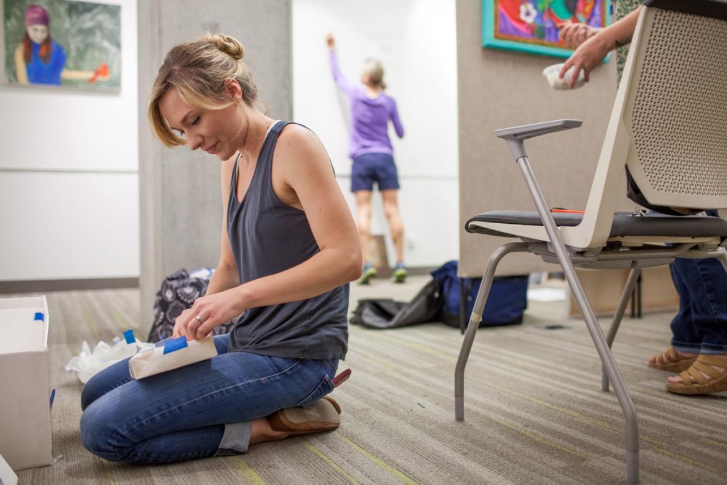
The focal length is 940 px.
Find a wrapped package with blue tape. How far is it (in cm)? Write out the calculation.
Position in the image: (171, 356)
Opposite edges: (129, 368), (214, 344)
Span in the image = sqrt((214 - 129)^2 + (368 - 344)^2) = 88 px
Actual span: about 18.7 cm
Depth = focal length * actual span / span in the image = 940 * 18.7 / 88 = 199.8 cm
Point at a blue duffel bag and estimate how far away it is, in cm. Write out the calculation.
Position in the image: (495, 304)
Opposite edges: (440, 290), (527, 304)
Span in the image = sqrt((527 - 440)^2 + (304 - 290)^2) = 88 px
Actual span: about 33.5 cm
Depth = focal length * actual span / span in the image = 940 * 33.5 / 88 = 357.8 cm
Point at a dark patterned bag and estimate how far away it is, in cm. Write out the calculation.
Position in the image: (180, 301)
Opposite edges: (147, 340), (207, 269)
Span in the image = sqrt((207 - 147)^2 + (340 - 269)^2) = 93 px
Actual span: about 29.5 cm
Depth = focal length * actual span / span in the image = 940 * 29.5 / 93 = 298.2 cm
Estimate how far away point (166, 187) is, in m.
3.229
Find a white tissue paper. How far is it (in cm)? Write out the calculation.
Position in the image: (102, 357)
Opposite edges: (65, 369), (152, 343)
Span in the image = sqrt((152 - 65)^2 + (369 - 343)^2) = 91 px
Actual span: about 25.6 cm
Depth = focal length * actual span / span in the image = 940 * 25.6 / 91 = 264.4 cm
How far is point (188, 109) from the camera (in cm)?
200.4
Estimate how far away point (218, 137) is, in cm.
204.4
